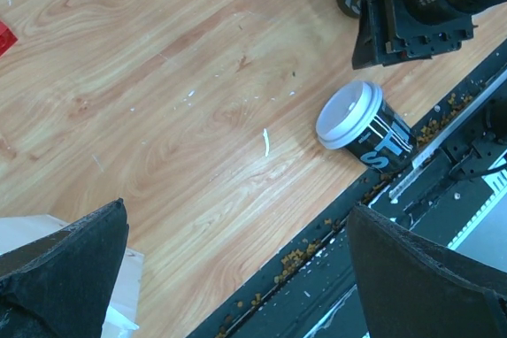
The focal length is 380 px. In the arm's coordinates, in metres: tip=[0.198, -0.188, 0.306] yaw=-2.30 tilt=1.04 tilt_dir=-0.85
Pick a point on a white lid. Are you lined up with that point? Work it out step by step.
White lid: at (351, 107)
Going straight down, the gripper lands at: (184, 213)
Gap right in the image ≈ 0.168 m
Gap up in the image ≈ 0.114 m
Image right, in the arm's axes = (cos(yaw), sin(yaw)) = (cos(-2.30), sin(-2.30)) = (-0.666, -0.746)
Image up, in the arm's axes = (-sin(yaw), cos(yaw)) = (0.746, -0.666)
Move = gap right × image right + gap up × image up = 0.168 × (-0.666, -0.746) + 0.114 × (0.746, -0.666) = (-0.027, -0.201) m
Target = tip + move = (0.198, -0.188) + (-0.027, -0.201) = (0.171, -0.389) m
Length of the move = √((-0.027)² + (-0.201)²) = 0.203 m
Lined up (within 0.02 m)? 0.203 ≥ 0.02, so no
